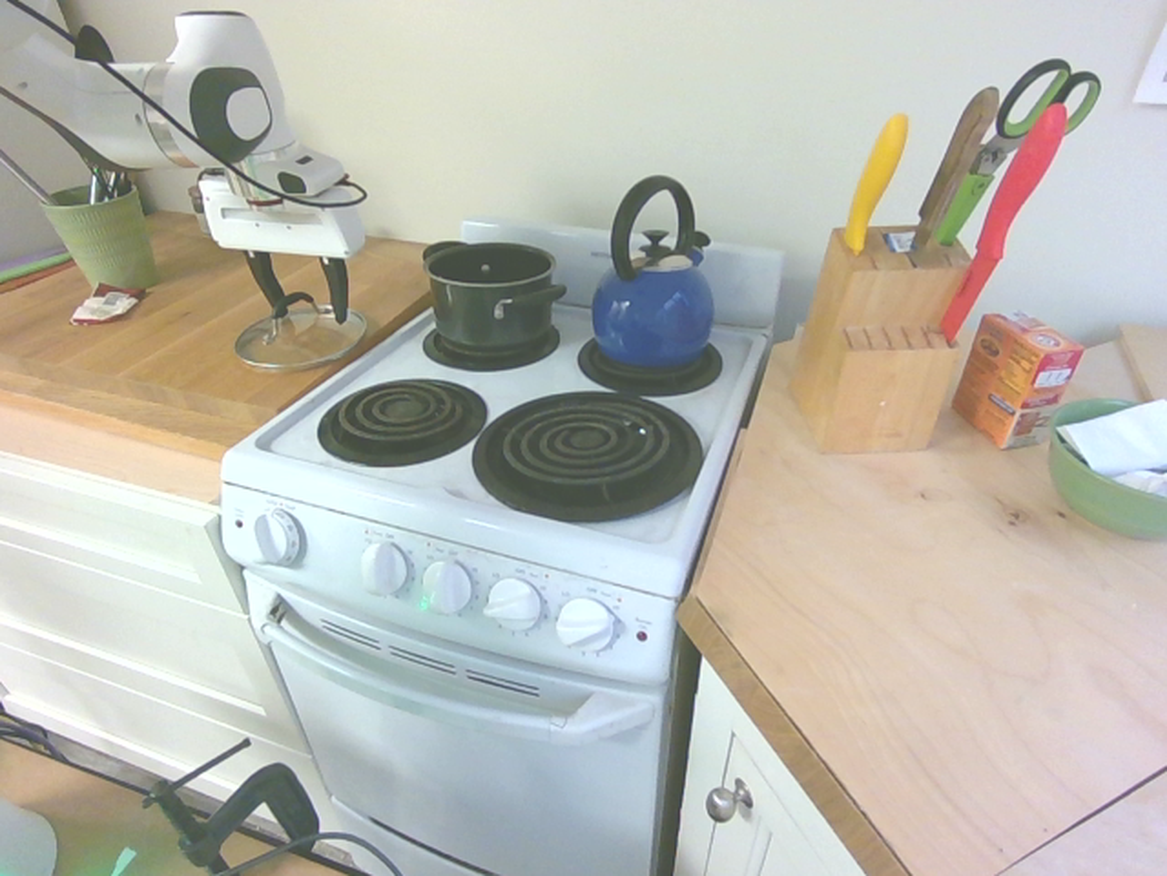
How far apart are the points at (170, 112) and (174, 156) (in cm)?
4.5
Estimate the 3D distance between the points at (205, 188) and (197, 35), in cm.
19.8
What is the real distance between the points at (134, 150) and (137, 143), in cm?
1.2
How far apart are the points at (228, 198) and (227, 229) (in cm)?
4.4
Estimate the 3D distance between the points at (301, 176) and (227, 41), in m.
0.136
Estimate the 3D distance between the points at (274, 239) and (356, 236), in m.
0.106
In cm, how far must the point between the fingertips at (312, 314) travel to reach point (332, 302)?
5.7
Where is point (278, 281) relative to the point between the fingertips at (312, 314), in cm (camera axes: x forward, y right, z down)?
-1.4, -3.9, -4.0
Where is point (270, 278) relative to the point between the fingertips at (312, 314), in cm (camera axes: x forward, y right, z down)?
-2.7, -4.3, -4.1
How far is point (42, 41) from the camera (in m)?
0.614
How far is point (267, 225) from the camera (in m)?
0.844
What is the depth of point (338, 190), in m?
0.813
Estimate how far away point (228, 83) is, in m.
0.672
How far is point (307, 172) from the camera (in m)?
0.780
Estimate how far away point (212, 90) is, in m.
0.660
